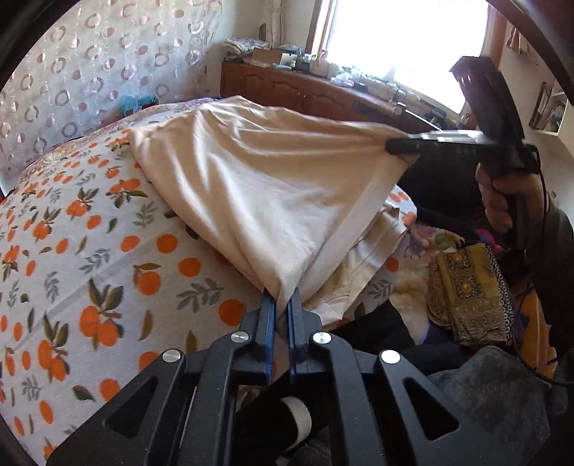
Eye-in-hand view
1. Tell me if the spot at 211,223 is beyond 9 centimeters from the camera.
Yes
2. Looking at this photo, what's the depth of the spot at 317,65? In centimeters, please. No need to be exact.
Roughly 131 centimeters
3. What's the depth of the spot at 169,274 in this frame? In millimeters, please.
Roughly 159 millimeters
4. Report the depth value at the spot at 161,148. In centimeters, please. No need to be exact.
Roughly 25 centimeters
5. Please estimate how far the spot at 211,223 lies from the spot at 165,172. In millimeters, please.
Roughly 109 millimeters
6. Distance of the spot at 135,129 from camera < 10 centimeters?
No
